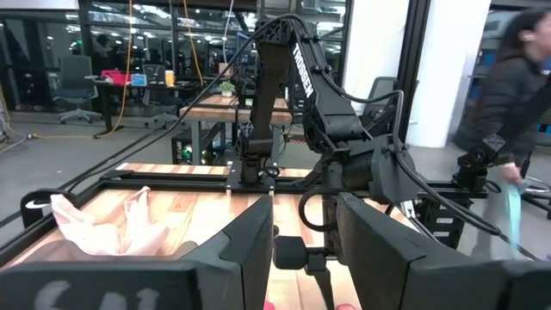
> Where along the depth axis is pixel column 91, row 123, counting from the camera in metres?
4.51
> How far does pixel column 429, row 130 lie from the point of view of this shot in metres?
4.30
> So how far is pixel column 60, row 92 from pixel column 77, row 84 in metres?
0.29
